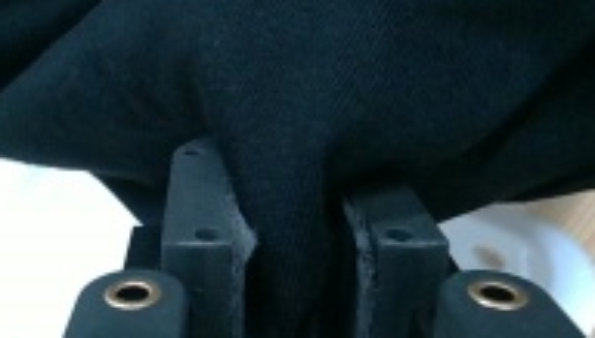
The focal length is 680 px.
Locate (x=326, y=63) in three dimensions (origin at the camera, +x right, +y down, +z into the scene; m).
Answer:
(0.003, -0.013, 0.087)

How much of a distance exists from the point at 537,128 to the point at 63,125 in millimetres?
81

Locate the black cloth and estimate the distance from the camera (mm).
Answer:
[429, 4], 87 mm

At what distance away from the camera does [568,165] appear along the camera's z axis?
0.358 feet

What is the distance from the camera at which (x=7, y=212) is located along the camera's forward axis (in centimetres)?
31.0

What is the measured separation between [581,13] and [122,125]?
7.1 centimetres

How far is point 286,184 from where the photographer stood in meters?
0.088

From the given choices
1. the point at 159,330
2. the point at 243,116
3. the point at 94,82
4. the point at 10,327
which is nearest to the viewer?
the point at 159,330

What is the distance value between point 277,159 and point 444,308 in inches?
1.10

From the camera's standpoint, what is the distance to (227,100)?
0.299 feet

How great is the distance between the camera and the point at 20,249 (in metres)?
0.294

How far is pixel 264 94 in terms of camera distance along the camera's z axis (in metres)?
0.089

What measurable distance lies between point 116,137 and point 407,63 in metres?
0.056

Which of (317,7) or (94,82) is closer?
(317,7)

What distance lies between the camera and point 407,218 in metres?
0.086

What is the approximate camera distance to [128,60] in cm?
10.2

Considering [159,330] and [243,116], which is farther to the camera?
[243,116]

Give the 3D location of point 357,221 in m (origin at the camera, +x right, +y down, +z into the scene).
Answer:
(0.007, 0.007, 0.087)
